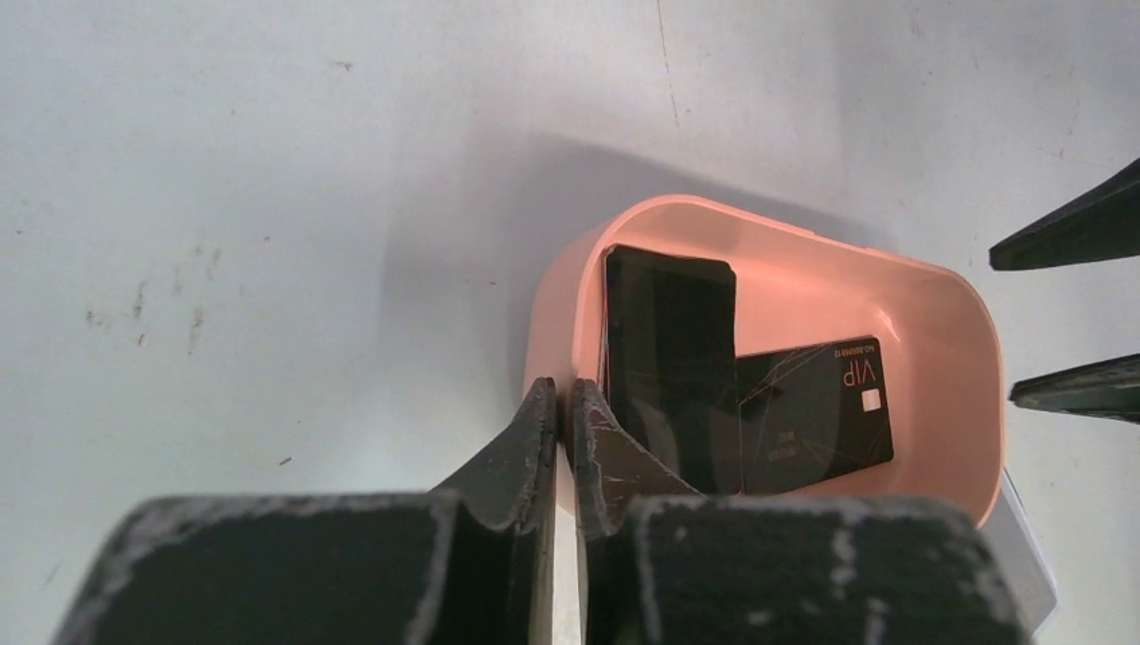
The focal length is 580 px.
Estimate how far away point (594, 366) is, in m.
0.189
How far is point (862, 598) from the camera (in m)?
0.031
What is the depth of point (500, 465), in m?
0.090
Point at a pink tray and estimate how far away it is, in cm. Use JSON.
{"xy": [824, 289], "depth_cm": 23.7}
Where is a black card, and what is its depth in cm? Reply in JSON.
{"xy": [813, 393], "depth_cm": 23.2}
